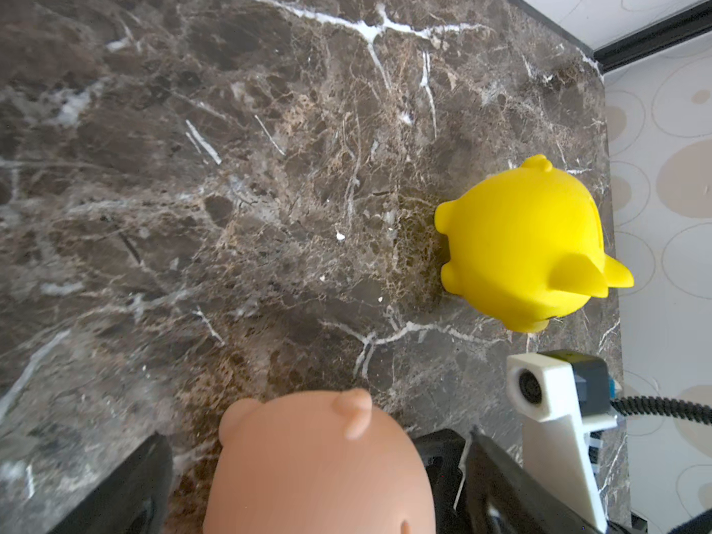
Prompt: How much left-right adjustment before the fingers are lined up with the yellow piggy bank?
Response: 5.7 inches right

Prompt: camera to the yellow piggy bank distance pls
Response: 9.2 inches

